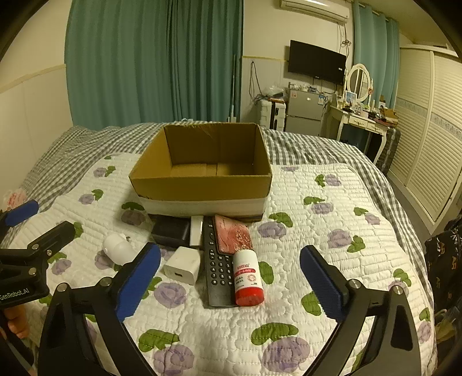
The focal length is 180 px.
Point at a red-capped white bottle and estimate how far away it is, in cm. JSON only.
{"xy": [248, 279], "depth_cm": 20.1}
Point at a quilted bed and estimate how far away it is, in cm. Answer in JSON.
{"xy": [332, 231], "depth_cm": 26.5}
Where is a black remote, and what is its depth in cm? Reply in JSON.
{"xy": [216, 269], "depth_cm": 22.6}
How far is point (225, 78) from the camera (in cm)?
190.9
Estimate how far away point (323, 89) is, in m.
1.710
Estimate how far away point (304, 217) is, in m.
0.312
